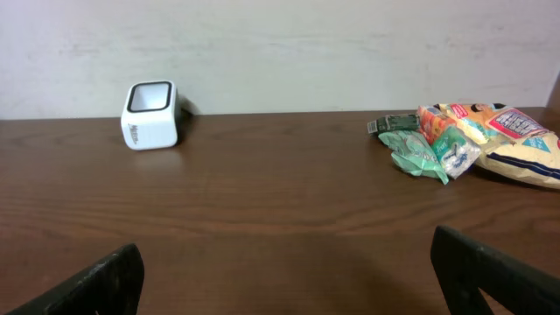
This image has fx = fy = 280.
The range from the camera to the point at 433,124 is 45.8 centimetres.
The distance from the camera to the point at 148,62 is 56.3 centimetres.
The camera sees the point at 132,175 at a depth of 42.8 centimetres.
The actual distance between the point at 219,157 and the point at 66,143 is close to 30.1 centimetres.
